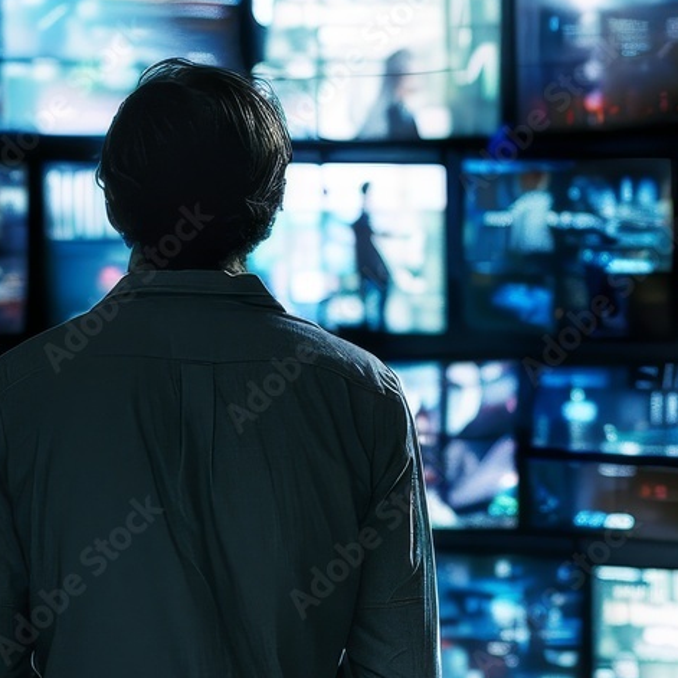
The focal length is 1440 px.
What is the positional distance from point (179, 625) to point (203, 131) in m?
0.45

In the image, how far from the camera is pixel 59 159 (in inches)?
125

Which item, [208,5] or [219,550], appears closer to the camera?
[219,550]

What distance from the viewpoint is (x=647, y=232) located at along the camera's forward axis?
127 inches

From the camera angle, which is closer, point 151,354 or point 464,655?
point 151,354

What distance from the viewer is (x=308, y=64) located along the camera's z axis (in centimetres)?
328

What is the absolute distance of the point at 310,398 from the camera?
1321 mm

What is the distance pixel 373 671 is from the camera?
56.8 inches

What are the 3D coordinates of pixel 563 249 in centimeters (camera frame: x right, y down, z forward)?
(50, -20, 326)

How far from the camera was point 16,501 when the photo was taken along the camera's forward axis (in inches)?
52.1

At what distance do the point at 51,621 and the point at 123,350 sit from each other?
0.26 m

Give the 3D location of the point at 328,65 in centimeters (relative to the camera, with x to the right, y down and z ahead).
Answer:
(-2, -62, 328)

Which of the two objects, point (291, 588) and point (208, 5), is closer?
point (291, 588)

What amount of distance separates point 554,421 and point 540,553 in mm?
300

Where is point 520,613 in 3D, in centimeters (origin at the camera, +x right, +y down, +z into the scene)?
(40, 62, 329)

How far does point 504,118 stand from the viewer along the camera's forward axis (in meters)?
3.31

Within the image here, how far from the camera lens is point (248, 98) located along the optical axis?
1.36 m

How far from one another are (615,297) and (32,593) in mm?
2123

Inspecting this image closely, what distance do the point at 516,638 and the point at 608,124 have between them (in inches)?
45.9

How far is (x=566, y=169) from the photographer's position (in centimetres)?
325

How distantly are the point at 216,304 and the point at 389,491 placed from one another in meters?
0.24
